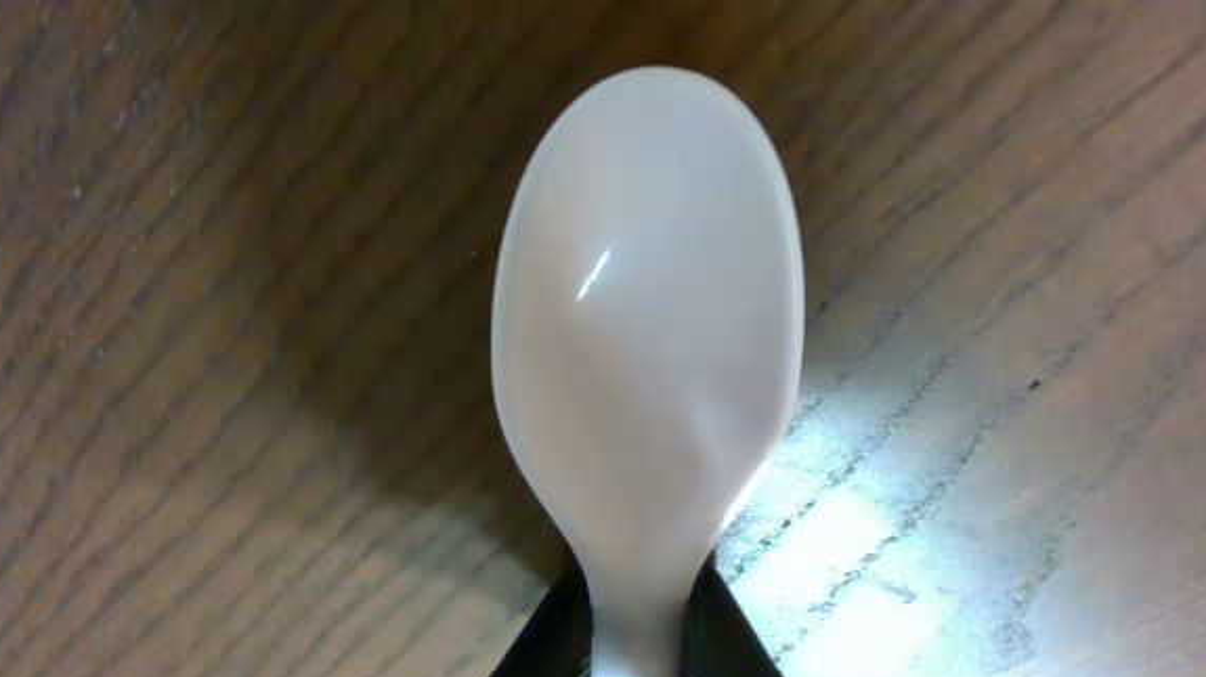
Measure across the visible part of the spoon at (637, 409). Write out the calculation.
Physical size ≈ 3.4 cm
Endpoints: (498, 409), (789, 409)
Apparent size = 789 - 498 = 291 px
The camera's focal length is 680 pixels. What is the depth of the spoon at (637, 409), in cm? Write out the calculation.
Depth = focal length * physical size / apparent size = 680 * 3.4 / 291 = 7.9 cm
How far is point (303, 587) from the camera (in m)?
0.095
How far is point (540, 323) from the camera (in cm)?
7.4
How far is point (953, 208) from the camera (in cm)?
7.2
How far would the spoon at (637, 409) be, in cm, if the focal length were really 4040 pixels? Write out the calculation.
Depth = focal length * physical size / apparent size = 4040 * 3.4 / 291 = 47.2 cm
